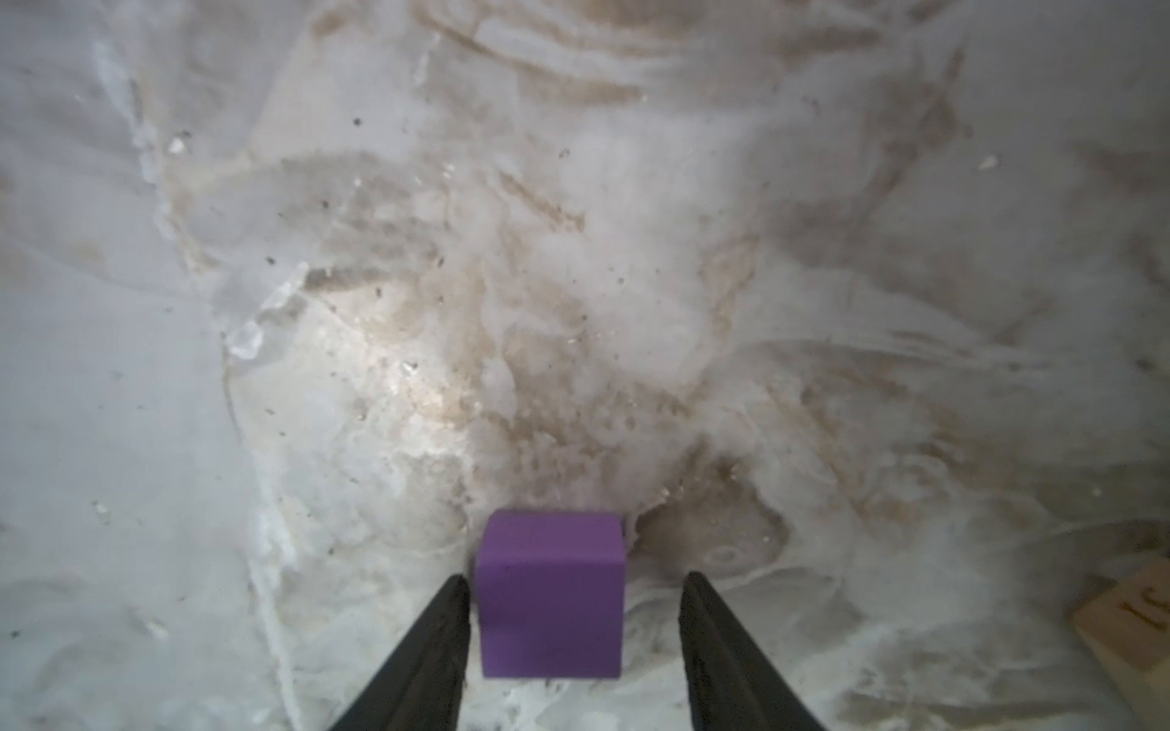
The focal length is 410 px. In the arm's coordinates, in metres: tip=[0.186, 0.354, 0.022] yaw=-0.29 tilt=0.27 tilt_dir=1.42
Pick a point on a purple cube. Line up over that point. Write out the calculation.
Purple cube: pixel (550, 594)
Where the gripper would land: (571, 595)
Gap right in the image ≈ -0.004 m
Gap up in the image ≈ 0.006 m
Image right, in the arm's axes = (cos(yaw), sin(yaw)) = (cos(-0.29), sin(-0.29)) = (0.958, -0.286)
Image up, in the arm's axes = (-sin(yaw), cos(yaw)) = (0.286, 0.958)
Move = gap right × image right + gap up × image up = -0.004 × (0.958, -0.286) + 0.006 × (0.286, 0.958) = (-0.002, 0.007) m
New position = tip + move = (0.186, 0.354) + (-0.002, 0.007) = (0.184, 0.361) m
Distance to move = √((-0.002)² + 0.007²) = 0.007 m
Lined up to begin with (within 0.02 m)? 0.007 < 0.02, so yes
